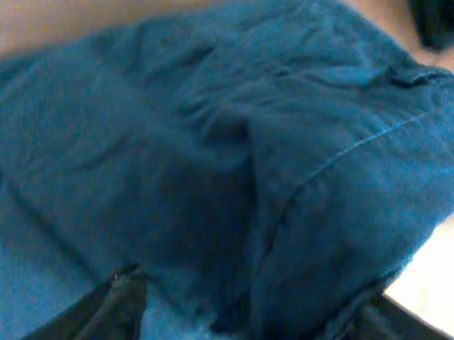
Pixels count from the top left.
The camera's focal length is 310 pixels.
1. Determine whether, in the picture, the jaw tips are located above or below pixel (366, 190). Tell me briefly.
In the picture, the jaw tips are below pixel (366, 190).
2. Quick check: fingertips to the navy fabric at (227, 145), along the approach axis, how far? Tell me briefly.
The approach-axis offset between the TCP and the navy fabric at (227, 145) is 12.5 centimeters.
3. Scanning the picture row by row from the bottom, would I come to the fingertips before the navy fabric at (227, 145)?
Yes.
